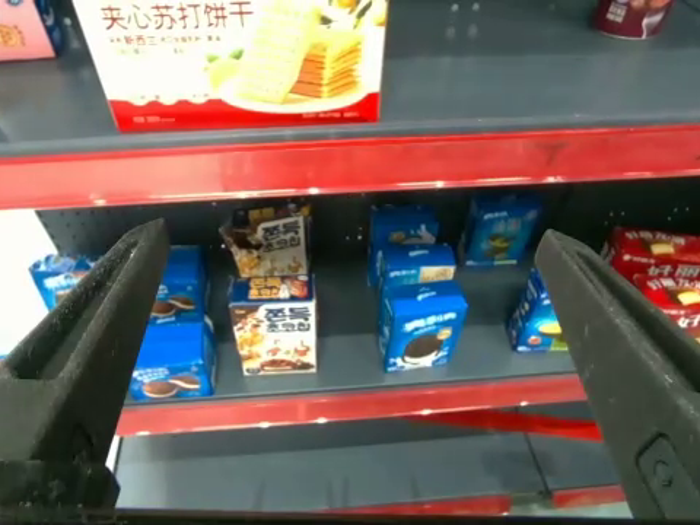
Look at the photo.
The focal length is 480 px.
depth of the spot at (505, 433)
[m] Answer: 1.020 m.
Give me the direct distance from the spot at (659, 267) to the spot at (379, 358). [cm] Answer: 40.9 cm.
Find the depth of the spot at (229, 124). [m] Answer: 0.356 m.
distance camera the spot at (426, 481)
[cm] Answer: 94.7 cm.
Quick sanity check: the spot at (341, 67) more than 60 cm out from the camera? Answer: No.
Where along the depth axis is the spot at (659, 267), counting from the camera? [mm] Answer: 704 mm.
